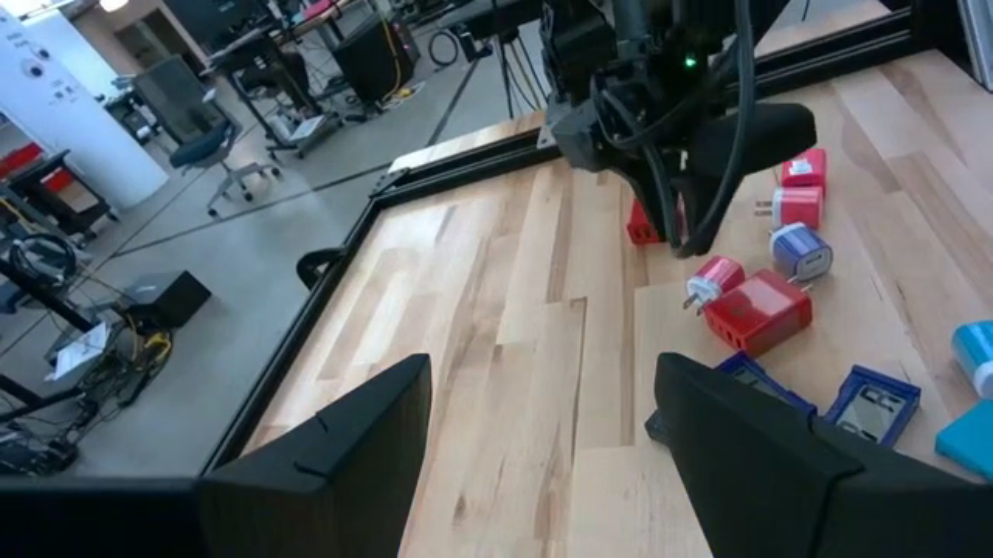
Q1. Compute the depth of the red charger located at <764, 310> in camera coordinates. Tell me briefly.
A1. From the lens, the red charger located at <764, 310> is about 348 mm away.

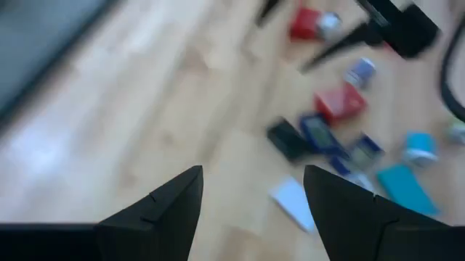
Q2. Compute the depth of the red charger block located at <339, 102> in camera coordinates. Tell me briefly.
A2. From the lens, the red charger block located at <339, 102> is about 330 mm away.

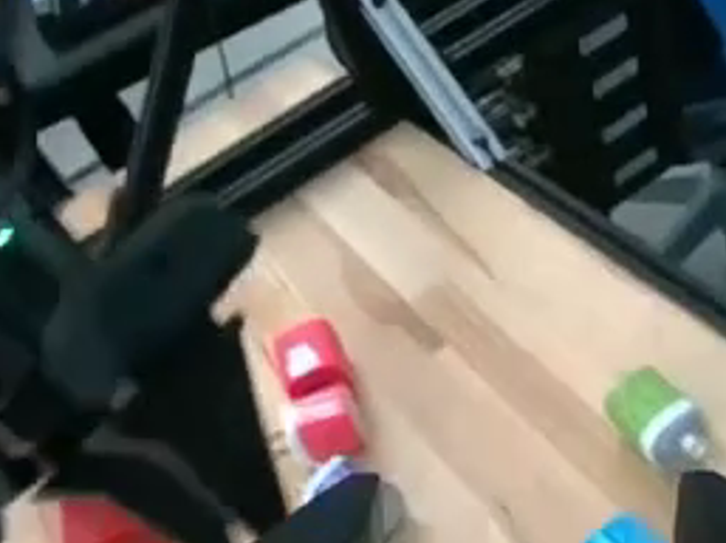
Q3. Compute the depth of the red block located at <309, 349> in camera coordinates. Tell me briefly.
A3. From the lens, the red block located at <309, 349> is about 481 mm away.

